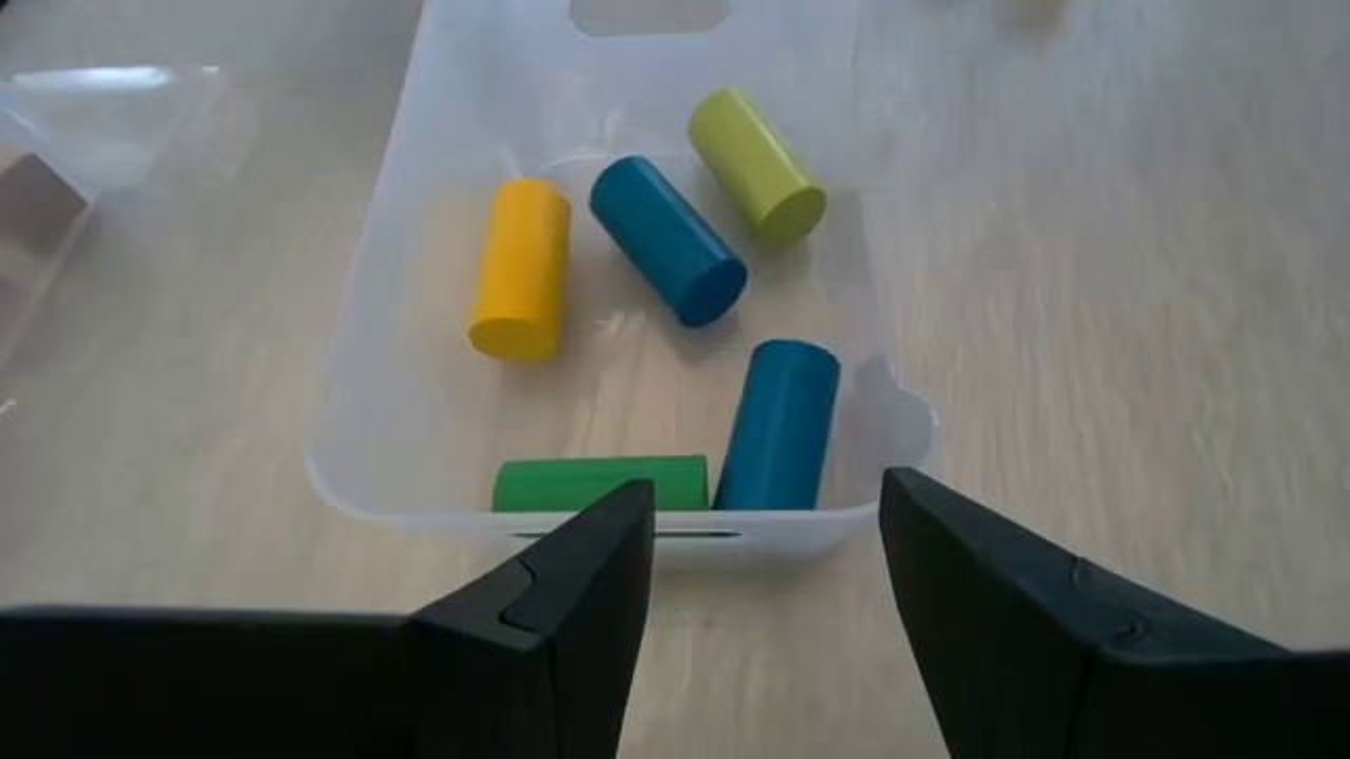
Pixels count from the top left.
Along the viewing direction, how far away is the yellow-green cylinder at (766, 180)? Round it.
0.24 meters
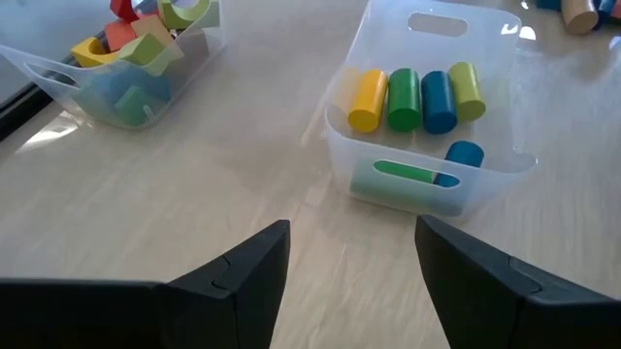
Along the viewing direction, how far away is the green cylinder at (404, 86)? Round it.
0.30 meters
